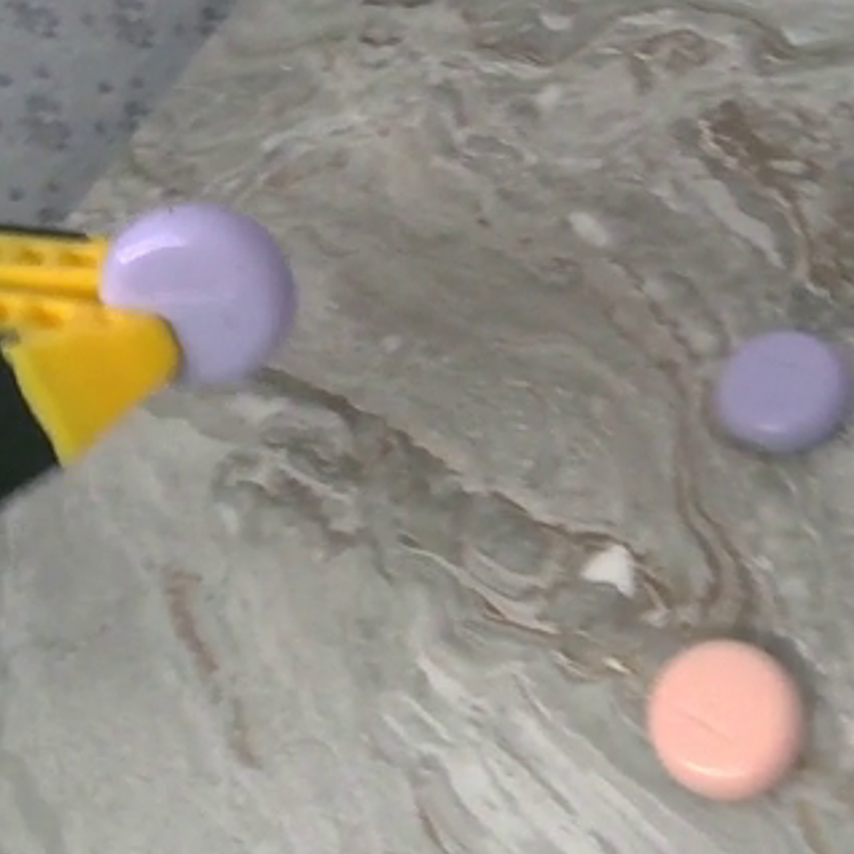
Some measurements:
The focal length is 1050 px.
Prompt: Going by the picture, should the pink disc at (723,704) be shifted right or left to make it more off-centre?
Response: right

Prompt: After rotating the image 360 degrees, does the pink disc at (723,704) appear to the left of the lilac round disc at (197,267)?
Response: no

Prompt: If you cut the photo in half but wanted to keep the lilac round disc at (197,267), which half would you keep, left or right?
Response: left

Prompt: If you slide a card upward over the picture from the bottom, which of the lilac round disc at (197,267) or the pink disc at (723,704) disappears later?
Response: the lilac round disc

Prompt: Which of the lilac round disc at (197,267) or the pink disc at (723,704) has the larger y coordinate if y increases downward in the image?
Response: the pink disc

